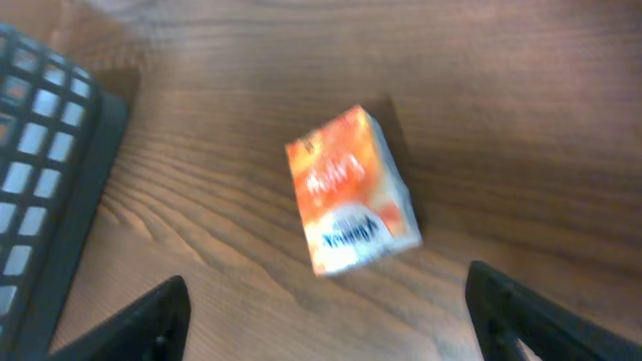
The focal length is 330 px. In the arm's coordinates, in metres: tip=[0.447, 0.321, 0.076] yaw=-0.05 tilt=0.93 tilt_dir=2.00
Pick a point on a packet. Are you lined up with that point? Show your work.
Packet: at (353, 196)
Going straight down, the gripper lands at: (405, 300)
Gap right in the picture ≈ -0.011 m
Gap up in the picture ≈ 0.046 m
Picture right, in the arm's axes = (cos(yaw), sin(yaw)) = (cos(-0.05), sin(-0.05)) = (0.999, -0.050)
Picture up, in the arm's axes = (-sin(yaw), cos(yaw)) = (0.050, 0.999)
Move = gap right · picture right + gap up · picture up = -0.011 · (0.999, -0.050) + 0.046 · (0.050, 0.999) = (-0.009, 0.047) m
New position = tip + move = (0.447, 0.321) + (-0.009, 0.047) = (0.438, 0.368) m
Length of the move = √((-0.009)² + 0.047²) = 0.048 m
Lined up (within 0.02 m)? 0.048 ≥ 0.02, so no
